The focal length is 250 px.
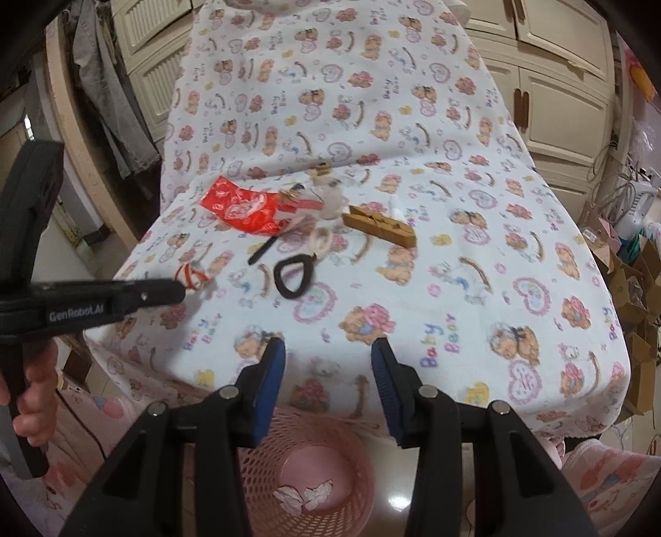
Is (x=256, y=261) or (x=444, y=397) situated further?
(x=256, y=261)

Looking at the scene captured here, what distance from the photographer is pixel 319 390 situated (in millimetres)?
131

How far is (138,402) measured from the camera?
0.266 meters

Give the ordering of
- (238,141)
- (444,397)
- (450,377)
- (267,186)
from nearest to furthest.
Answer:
(444,397) → (450,377) → (267,186) → (238,141)

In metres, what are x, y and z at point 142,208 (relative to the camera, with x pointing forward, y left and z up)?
(0.738, 0.703, 0.265)

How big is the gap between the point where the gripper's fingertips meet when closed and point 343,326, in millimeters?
31

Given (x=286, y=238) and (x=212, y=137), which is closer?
(x=286, y=238)

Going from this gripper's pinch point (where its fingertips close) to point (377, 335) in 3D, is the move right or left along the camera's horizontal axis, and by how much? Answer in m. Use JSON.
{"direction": "right", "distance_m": 0.029}

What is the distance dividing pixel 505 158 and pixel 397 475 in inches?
23.61

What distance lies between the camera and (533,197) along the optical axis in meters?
0.218

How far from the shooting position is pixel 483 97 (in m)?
0.254

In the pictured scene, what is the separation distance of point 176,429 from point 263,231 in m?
0.210

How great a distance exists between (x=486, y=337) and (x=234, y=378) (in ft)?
0.524

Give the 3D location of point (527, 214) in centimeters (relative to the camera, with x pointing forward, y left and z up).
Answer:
(20.0, -21.0, 6.9)

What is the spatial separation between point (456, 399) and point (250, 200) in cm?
27.5

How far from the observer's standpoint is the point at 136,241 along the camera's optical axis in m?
0.522

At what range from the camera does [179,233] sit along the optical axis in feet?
0.958

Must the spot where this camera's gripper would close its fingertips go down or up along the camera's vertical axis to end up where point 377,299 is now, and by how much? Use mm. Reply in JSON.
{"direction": "up", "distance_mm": 23}

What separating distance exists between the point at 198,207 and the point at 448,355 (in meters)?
0.368

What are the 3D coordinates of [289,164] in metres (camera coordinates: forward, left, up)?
(0.329, 0.055, 0.162)

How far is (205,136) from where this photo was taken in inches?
14.63

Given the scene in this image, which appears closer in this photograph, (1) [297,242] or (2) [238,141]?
(1) [297,242]

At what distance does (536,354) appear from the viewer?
0.371 feet

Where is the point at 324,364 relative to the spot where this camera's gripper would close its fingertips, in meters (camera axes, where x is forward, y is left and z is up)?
(0.013, 0.003, -0.013)

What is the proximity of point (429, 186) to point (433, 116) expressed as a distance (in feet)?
0.435

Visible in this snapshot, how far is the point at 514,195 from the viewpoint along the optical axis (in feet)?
0.737

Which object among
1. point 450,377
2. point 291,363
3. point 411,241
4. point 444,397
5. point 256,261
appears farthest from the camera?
point 256,261
